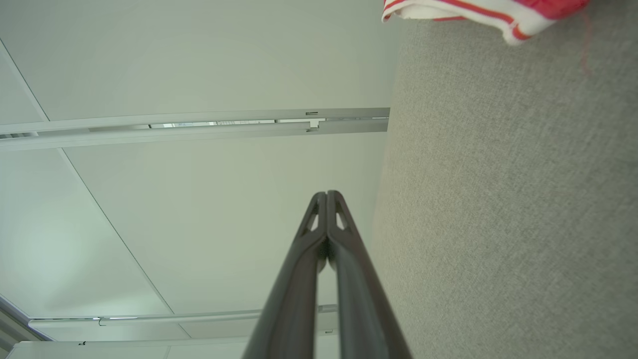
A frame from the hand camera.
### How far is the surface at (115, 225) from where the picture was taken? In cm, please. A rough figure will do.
The depth is 83 centimetres.

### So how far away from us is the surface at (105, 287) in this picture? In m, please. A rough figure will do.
1.02 metres.

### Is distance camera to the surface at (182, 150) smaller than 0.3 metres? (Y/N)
N

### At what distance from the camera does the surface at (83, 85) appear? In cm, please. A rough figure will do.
About 60 centimetres from the camera.

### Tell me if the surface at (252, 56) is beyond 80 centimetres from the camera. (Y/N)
N

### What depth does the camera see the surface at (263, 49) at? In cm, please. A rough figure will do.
About 58 centimetres.

